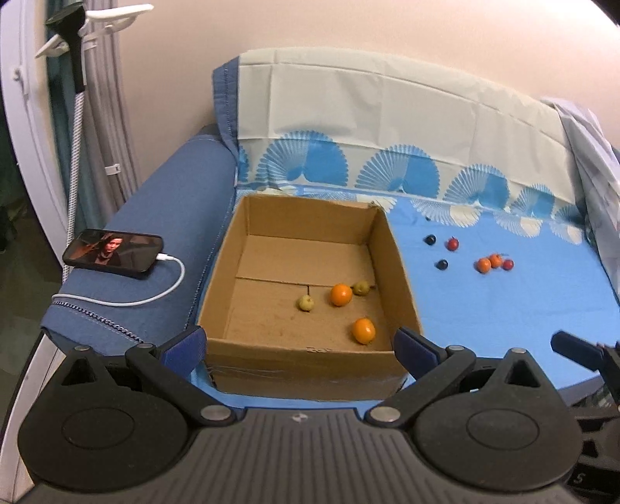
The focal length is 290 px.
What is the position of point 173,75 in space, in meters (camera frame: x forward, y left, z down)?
(0.765, 0.441, -0.627)

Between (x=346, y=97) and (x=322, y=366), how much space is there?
26.41 inches

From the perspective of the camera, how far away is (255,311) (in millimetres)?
465

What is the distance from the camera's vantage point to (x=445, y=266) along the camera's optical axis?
0.601m

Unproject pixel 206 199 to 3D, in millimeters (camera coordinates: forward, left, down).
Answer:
(545, 192, -119)

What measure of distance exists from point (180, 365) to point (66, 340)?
28.1 cm

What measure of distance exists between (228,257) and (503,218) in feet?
2.817

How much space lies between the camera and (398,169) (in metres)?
0.781

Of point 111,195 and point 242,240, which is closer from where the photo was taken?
point 242,240

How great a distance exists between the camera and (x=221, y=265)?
1.357 ft

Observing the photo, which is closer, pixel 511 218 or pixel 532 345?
pixel 532 345

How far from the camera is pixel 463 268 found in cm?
61.3

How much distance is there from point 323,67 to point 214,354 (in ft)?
2.362

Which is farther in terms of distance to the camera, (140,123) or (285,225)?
(140,123)

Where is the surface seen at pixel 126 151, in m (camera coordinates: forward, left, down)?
(0.877, 0.656, -0.404)

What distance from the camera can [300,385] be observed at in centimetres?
35.3

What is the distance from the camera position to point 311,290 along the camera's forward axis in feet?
1.673

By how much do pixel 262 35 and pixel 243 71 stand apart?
0.196 metres

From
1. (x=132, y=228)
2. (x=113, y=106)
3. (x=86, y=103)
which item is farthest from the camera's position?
(x=113, y=106)

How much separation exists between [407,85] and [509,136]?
0.398 meters

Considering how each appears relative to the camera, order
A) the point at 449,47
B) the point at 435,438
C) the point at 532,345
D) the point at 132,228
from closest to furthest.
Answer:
the point at 435,438
the point at 132,228
the point at 532,345
the point at 449,47

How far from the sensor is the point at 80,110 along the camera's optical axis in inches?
19.44

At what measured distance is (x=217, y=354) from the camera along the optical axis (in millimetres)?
316
